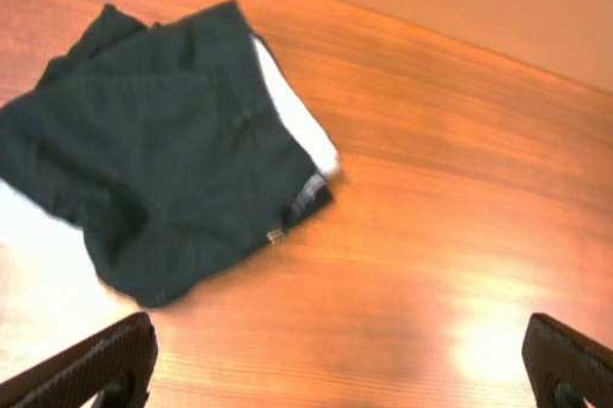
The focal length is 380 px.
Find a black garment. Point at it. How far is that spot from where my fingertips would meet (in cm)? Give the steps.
Where the fingertips would meet: pixel (338, 332), depth ≈ 9.5 cm
Black garment: pixel (155, 184), depth ≈ 36.5 cm
Forward = object depth − fingertip depth = 36.5 − 9.5 = 27.0 cm
Right of the fingertips ≈ -17.9 cm
Down from the fingertips ≈ -4.6 cm
Distance = √(forward² + right² + down²) = √(27.0² + (-17.9)² + (-4.6)²) = 32.7 cm
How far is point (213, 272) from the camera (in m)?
0.358
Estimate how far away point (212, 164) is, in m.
0.371
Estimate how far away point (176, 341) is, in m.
0.391
